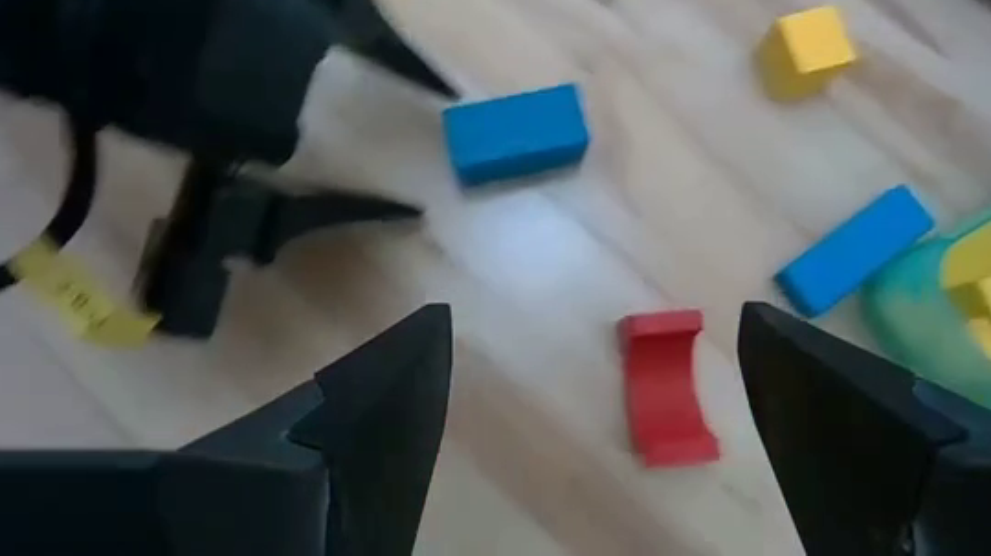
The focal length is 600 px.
Which way should the wrist camera pan, left or right, to bring the green tray located at (896, 309) to the middle of the image?
right
If your eyes travel down the frame, which of the lone yellow block located at (808, 46) or the red arch-shaped block located at (661, 380) is the final one they meet?
the red arch-shaped block
